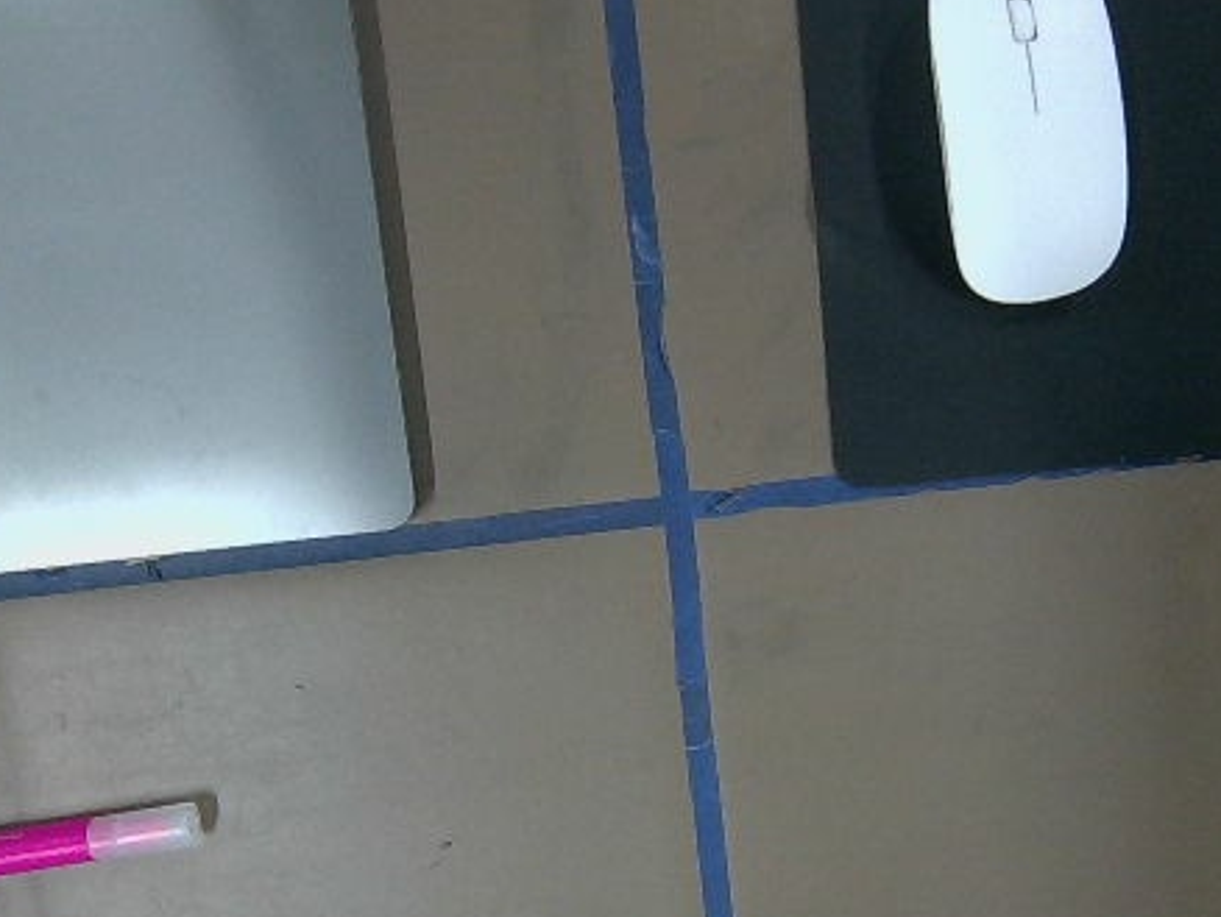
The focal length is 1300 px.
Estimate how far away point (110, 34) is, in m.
0.413
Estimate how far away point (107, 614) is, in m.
0.448
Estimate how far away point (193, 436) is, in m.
0.431
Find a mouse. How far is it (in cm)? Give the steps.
Pixel: (1024, 57)
Opposite edges: (941, 132), (1121, 111)
Apparent size = sqrt((1121 - 941)^2 + (132 - 111)^2) = 181 px
True size ≈ 5.7 cm
Depth = focal length * true size / apparent size = 1300 * 5.7 / 181 = 40.9 cm
